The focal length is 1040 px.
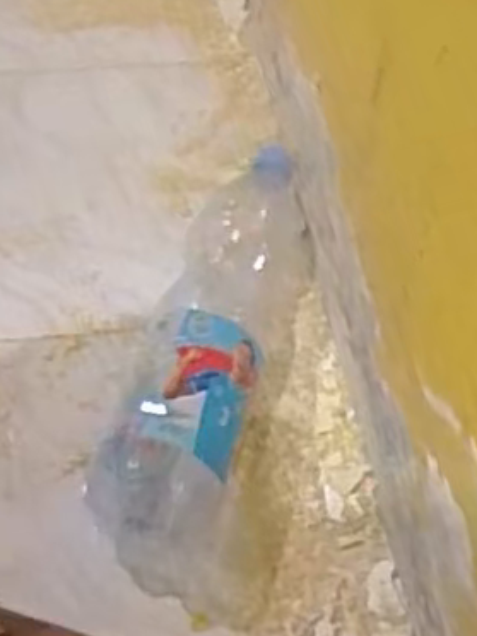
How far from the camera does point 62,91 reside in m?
0.951

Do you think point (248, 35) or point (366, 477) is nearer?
point (366, 477)

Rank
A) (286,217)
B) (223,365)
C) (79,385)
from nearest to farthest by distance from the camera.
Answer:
(223,365)
(79,385)
(286,217)

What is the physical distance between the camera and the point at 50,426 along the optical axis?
29.69 inches

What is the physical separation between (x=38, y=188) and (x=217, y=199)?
15.3cm

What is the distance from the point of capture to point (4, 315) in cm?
81.1

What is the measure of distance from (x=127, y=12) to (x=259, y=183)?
0.959 ft

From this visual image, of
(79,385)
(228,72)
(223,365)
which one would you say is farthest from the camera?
(228,72)

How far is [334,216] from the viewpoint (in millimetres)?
773

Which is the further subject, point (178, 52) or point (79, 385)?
point (178, 52)

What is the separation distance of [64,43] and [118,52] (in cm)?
5.4

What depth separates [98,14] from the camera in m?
1.053

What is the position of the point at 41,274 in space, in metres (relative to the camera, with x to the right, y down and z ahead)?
(-0.158, -0.035, 0.831)

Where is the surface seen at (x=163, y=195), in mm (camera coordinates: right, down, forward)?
(-64, -104, 880)

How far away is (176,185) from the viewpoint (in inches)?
35.01

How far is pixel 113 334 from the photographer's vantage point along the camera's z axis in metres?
0.797

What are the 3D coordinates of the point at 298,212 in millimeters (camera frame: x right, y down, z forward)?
(50, -87, 865)

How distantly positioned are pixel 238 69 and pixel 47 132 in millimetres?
203

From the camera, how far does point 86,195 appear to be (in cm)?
86.9

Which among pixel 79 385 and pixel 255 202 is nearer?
pixel 79 385

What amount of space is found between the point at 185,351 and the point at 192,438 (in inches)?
2.41

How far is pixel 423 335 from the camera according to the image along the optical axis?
60.0cm

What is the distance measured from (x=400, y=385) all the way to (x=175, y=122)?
1.307 ft
